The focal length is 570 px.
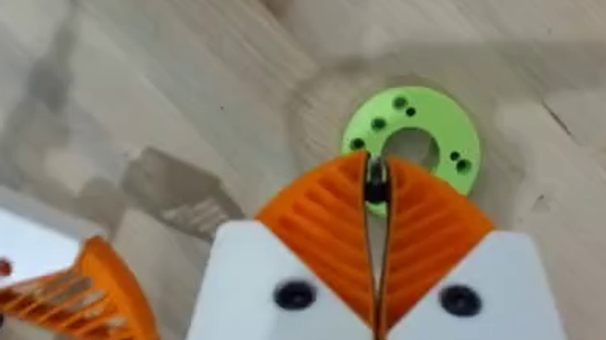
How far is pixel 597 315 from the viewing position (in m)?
0.389

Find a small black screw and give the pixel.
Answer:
[378, 182]

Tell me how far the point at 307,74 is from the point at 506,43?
0.133 m

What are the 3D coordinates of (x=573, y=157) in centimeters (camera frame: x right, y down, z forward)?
(18.2, -0.8, 37.0)

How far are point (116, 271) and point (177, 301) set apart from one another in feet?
0.591

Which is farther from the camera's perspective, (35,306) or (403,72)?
(403,72)

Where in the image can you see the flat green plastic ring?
[440, 130]

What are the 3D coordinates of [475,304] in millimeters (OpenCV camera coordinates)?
(35, 27, 115)

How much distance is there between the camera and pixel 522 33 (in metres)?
0.359

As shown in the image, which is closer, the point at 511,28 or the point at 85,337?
the point at 85,337

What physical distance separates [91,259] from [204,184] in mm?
163

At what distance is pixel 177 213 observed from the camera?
1.356ft

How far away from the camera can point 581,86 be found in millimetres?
360

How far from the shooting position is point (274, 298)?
12.1 centimetres

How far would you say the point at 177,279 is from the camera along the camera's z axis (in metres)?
0.423

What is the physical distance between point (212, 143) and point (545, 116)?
0.742 feet

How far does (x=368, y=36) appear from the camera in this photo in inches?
14.64

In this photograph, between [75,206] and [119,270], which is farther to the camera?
[75,206]

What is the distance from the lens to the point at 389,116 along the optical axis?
36.1 cm
